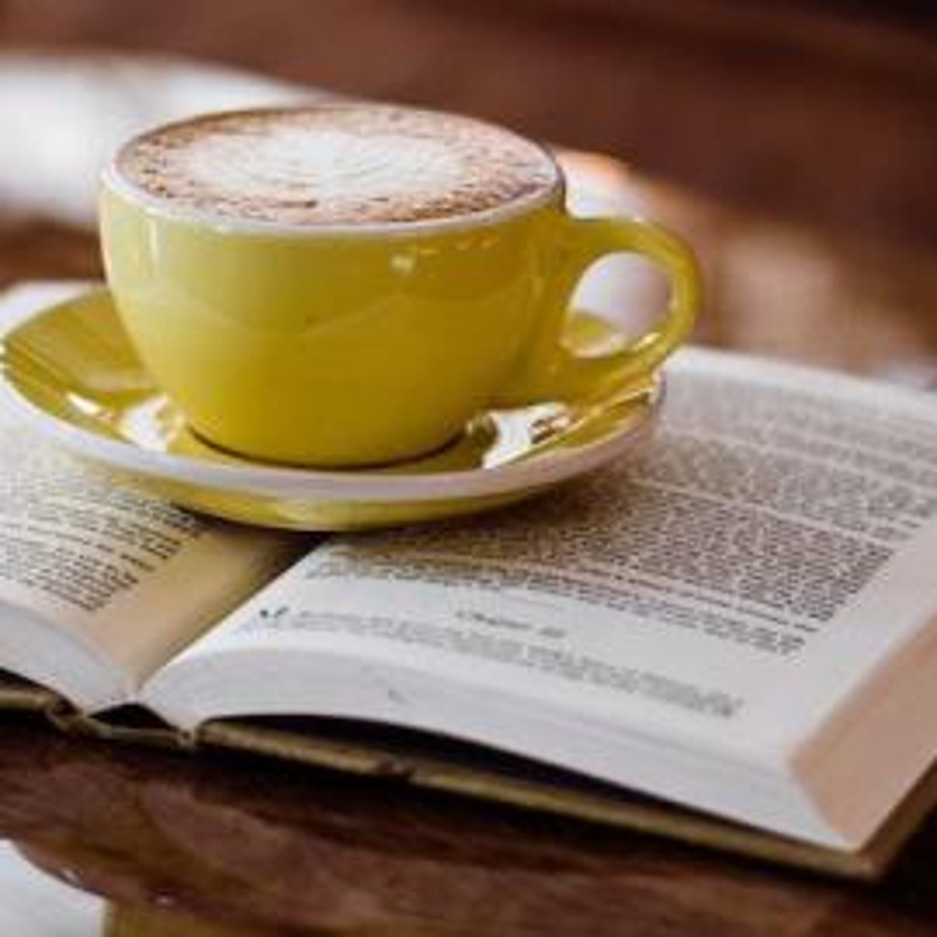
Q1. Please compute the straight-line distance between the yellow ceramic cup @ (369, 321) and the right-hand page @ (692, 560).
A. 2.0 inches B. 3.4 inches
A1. B

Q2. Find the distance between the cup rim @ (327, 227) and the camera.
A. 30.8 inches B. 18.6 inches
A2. A

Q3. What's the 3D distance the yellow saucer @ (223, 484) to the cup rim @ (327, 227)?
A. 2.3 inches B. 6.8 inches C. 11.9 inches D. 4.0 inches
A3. A

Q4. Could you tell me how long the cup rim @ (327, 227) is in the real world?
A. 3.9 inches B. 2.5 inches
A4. A

